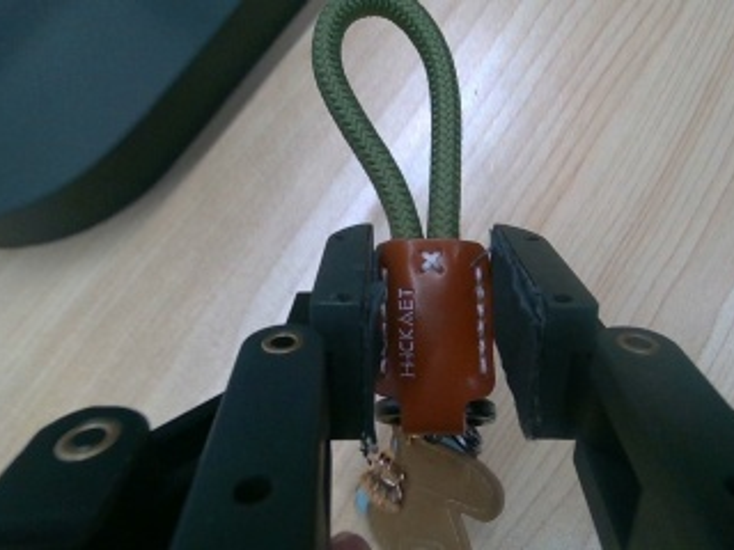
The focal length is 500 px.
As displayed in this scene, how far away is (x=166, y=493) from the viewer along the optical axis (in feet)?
0.214

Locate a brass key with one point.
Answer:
(430, 491)

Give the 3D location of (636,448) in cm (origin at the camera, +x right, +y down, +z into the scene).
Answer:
(3.3, 2.1, 5.9)

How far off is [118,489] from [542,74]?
0.196 meters

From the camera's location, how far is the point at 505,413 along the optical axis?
0.167 m

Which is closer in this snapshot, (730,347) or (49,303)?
(730,347)

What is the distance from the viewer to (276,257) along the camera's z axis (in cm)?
18.7

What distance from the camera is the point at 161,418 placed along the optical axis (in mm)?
179

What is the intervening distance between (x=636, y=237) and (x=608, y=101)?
0.055m

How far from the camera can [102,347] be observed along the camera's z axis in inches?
7.33

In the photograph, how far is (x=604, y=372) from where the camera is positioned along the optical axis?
0.229 feet

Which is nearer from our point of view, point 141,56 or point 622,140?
point 622,140

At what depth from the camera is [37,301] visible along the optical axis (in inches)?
7.58

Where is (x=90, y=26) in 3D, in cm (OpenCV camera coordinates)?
(-11.5, -10.4, 21.5)

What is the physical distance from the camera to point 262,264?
0.614ft

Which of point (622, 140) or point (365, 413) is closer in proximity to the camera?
point (365, 413)

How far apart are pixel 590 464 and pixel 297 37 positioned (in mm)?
191

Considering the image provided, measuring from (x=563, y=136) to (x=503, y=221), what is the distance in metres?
0.042
